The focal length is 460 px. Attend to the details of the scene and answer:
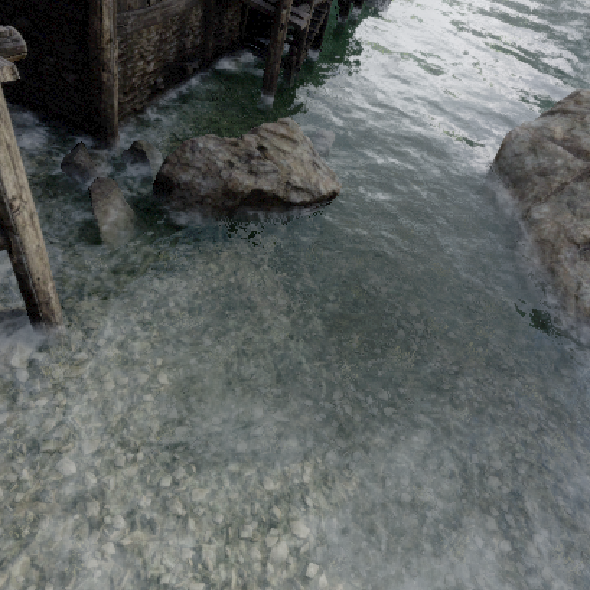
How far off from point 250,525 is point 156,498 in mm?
1316

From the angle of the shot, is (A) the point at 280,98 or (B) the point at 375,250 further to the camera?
(A) the point at 280,98

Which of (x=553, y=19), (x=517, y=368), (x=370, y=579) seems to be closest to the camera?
(x=370, y=579)

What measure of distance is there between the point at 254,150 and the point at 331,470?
6.34 m

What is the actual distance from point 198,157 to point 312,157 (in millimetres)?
2558

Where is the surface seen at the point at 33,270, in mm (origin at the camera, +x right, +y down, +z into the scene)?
(-3504, -338, 6090)

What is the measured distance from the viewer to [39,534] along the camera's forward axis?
5659 millimetres

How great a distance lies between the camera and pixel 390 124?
15866 millimetres

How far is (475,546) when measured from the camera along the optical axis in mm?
6931

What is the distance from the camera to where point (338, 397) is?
8.05 m

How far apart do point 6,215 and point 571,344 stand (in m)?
10.7

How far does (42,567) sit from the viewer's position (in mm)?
5462

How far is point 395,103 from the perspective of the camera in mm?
17213

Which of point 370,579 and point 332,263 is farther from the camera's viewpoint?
point 332,263

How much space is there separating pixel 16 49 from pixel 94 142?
594 cm

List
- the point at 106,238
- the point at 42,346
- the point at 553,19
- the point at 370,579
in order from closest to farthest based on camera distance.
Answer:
the point at 370,579 < the point at 42,346 < the point at 106,238 < the point at 553,19

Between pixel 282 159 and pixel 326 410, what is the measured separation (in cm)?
528

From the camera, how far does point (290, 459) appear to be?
23.4ft

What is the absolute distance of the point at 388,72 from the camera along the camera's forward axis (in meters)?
19.1

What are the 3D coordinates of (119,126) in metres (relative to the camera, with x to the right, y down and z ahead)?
(-4.18, -4.01, 10.69)

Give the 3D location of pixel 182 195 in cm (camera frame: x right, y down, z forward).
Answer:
(-230, -204, 927)

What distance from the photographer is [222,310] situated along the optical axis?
867 cm

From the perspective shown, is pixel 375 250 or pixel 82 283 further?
pixel 375 250
